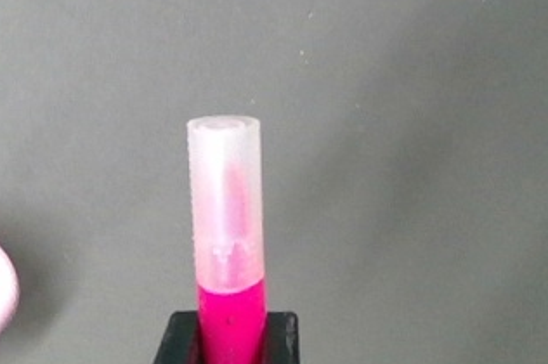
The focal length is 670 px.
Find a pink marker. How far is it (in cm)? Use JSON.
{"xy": [224, 144], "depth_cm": 13.9}
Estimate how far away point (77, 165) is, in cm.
47.3
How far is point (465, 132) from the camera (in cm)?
51.9
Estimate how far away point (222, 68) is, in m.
0.48
